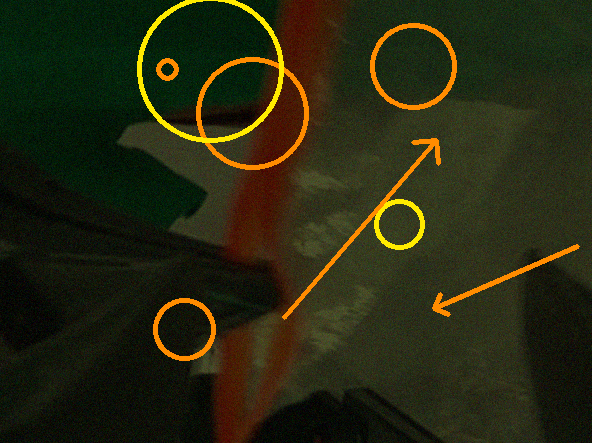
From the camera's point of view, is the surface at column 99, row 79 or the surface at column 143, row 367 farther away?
In this photo, of the surface at column 143, row 367 and the surface at column 99, row 79, the more distant one is the surface at column 99, row 79.
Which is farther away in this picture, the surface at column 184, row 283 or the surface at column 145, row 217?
Of the two, the surface at column 184, row 283 and the surface at column 145, row 217, the farther is the surface at column 145, row 217.
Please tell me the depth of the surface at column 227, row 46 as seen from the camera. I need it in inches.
Along the camera's viewing axis, the surface at column 227, row 46 is 20.3 inches out.
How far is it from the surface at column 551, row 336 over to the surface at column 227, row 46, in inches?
The Euclidean distance from the surface at column 551, row 336 to the surface at column 227, row 46 measures 16.6 inches.
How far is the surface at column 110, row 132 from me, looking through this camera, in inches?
From the lens, the surface at column 110, row 132 is about 18.7 inches away.
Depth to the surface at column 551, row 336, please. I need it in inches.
The surface at column 551, row 336 appears at a camera distance of 4.9 inches.
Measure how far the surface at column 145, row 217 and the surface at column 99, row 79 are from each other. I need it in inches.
The surface at column 99, row 79 lies at a distance from the surface at column 145, row 217 of about 3.3 inches.
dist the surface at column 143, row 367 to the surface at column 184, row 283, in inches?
distance from the surface at column 143, row 367 to the surface at column 184, row 283 is roughly 1.0 inches
